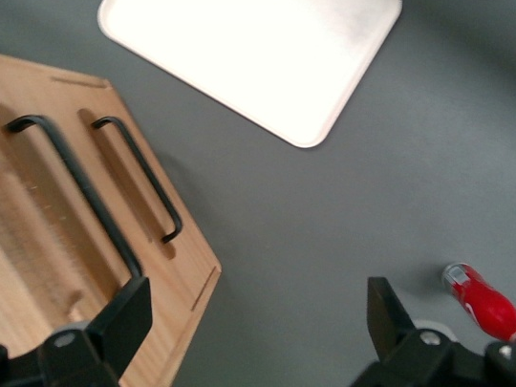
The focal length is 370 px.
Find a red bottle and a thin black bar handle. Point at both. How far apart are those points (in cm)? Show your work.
Red bottle: pixel (490, 310), depth ≈ 45.5 cm
Thin black bar handle: pixel (21, 123), depth ≈ 28.8 cm
Offset in the image plane ≈ 51.6 cm
Depth offset = 45.5 - 28.8 = 16.7 cm
Total distance = √(offset in the image plane² + depth offset²) = √(51.6² + 16.7²) = 54.2 cm
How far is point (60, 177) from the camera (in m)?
0.32
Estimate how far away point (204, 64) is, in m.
0.55
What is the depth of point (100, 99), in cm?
49.4
